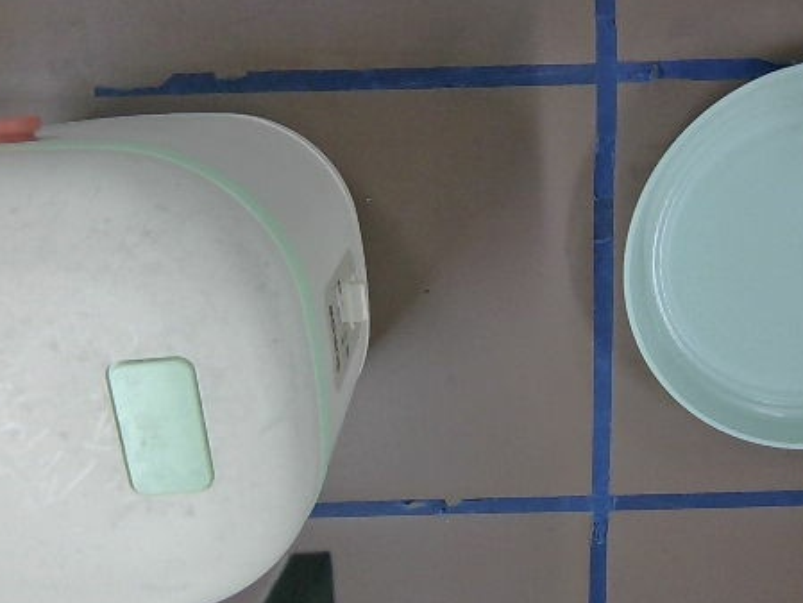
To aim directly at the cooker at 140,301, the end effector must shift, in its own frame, up.
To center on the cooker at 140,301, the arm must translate left.
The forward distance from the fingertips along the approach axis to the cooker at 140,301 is 0.086 m.
